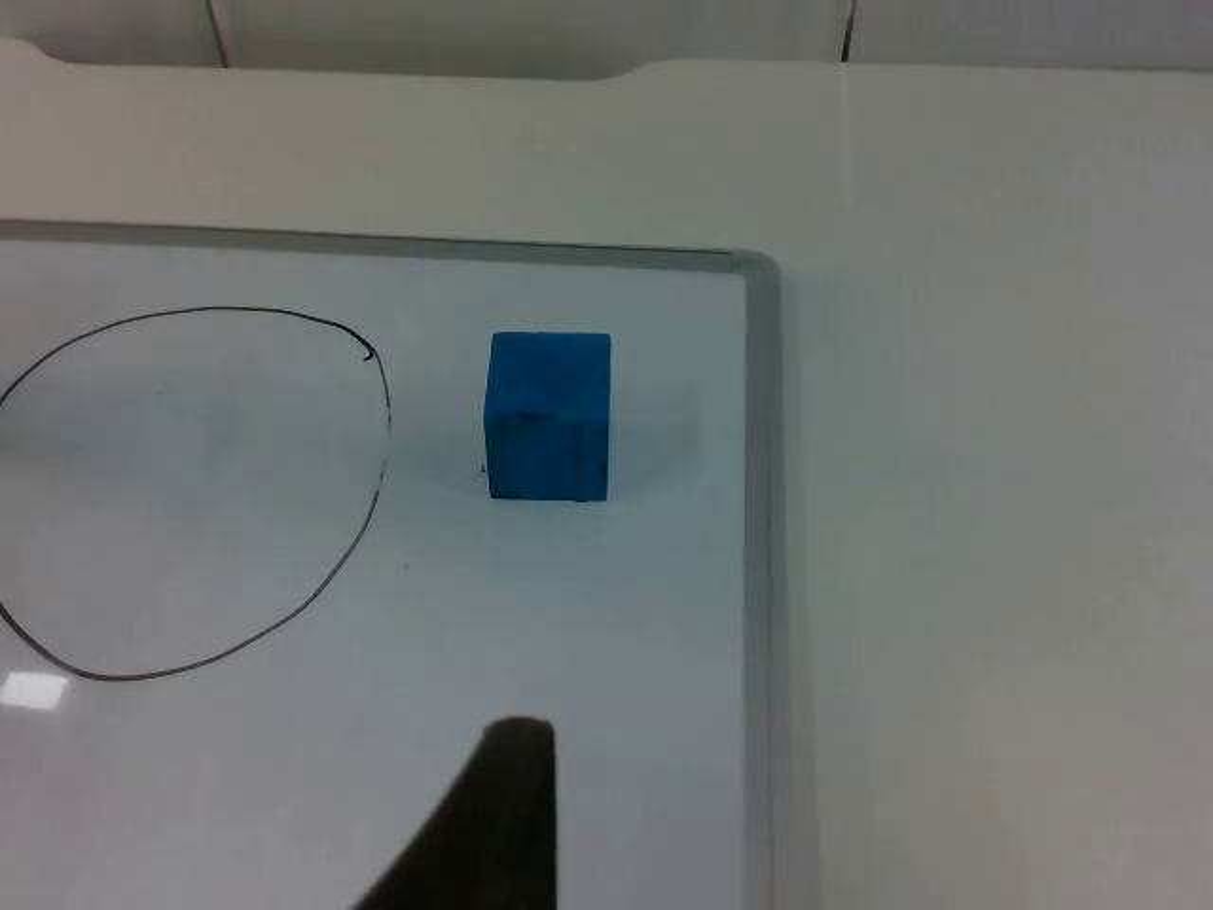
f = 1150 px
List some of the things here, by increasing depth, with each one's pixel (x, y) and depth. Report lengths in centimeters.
- blue cube: [546, 406], 44.0 cm
- whiteboard: [273, 425], 50.5 cm

